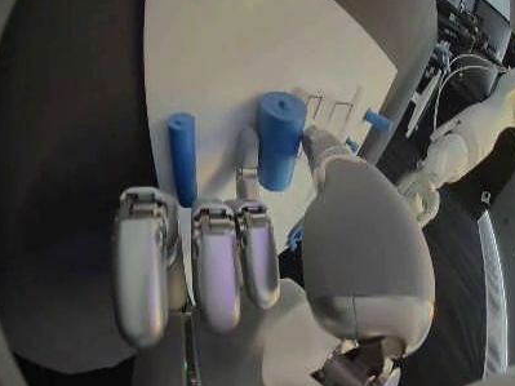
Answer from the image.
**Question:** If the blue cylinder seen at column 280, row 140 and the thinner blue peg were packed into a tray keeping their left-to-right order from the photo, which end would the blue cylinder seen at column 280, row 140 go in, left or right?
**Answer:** right

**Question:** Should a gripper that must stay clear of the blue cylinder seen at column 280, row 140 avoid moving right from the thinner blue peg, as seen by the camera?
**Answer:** yes

